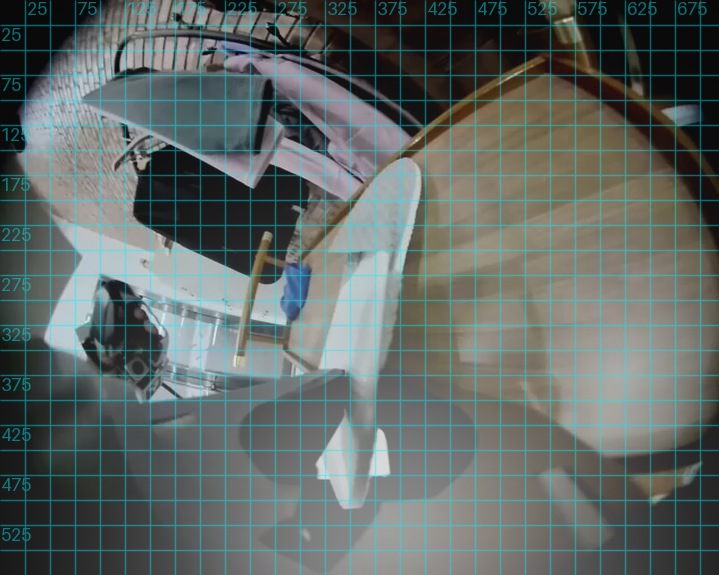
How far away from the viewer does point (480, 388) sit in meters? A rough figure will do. Its depth is about 0.07m.
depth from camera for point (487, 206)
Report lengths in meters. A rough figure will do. Maybe 0.09m.
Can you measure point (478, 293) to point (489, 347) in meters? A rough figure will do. I'd say 0.03m.
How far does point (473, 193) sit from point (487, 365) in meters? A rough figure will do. approx 0.12m
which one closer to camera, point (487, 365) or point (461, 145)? Should be point (487, 365).
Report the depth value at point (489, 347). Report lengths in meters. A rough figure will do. Close to 0.08m.
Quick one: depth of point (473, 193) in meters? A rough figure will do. Somewhere near 0.10m.
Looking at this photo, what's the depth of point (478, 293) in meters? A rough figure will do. Depth: 0.09m.
